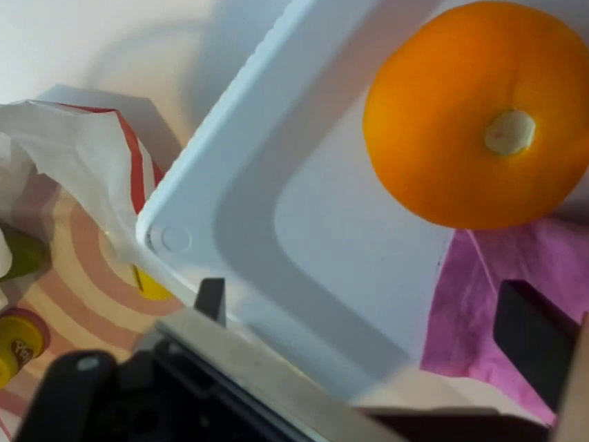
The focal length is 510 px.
**Could you work out the distance between pixel x=190, y=378 and the yellow tub near x=6, y=349?**
0.375 metres

**Now determine: the yellow tub near x=6, y=349 or pixel x=190, y=378, which is farther from the camera?**
the yellow tub near x=6, y=349

**what depth is pixel x=520, y=7 at**
0.152 metres

**Between pixel x=128, y=24 and pixel x=520, y=7, what's the distance?**
0.264 metres

**Looking at this photo, would you say pixel x=128, y=24 is nearer to the camera than pixel x=178, y=164?**
nope

**What is the depth value of pixel x=267, y=165?**
0.219 metres

